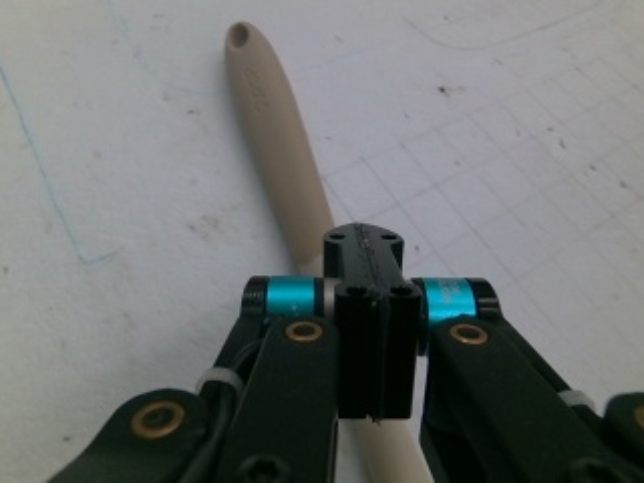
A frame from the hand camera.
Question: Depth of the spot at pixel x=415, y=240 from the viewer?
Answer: 16.3 centimetres.

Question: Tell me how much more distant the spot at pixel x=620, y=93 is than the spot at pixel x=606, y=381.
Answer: 7.7 centimetres.

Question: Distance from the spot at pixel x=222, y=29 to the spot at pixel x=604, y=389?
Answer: 21.6 centimetres.

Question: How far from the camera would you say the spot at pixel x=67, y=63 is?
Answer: 18.5 centimetres.

